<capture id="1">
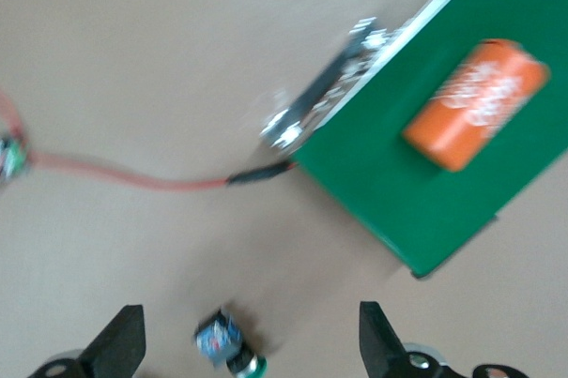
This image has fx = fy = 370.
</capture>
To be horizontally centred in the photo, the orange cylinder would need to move left.
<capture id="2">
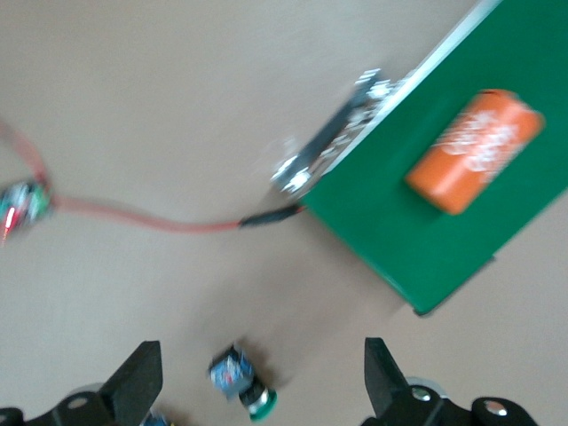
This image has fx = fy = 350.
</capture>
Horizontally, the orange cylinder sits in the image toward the right.
